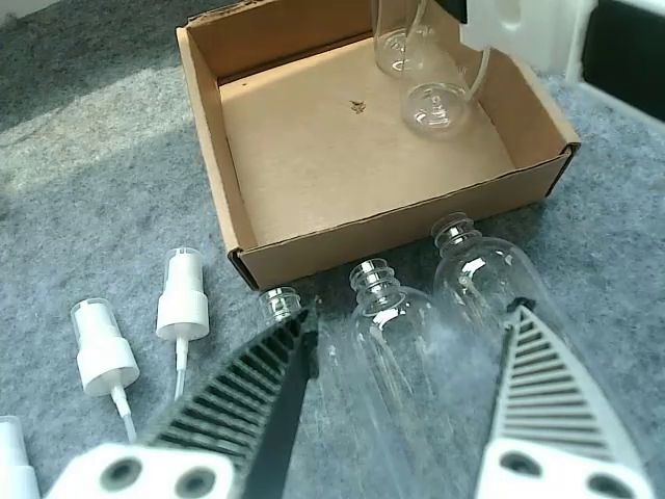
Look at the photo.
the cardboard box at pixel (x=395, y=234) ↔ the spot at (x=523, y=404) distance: 0.13 metres
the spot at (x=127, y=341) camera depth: 0.22 metres
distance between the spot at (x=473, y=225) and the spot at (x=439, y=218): 0.03 metres
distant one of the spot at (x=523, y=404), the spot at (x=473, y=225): the spot at (x=473, y=225)
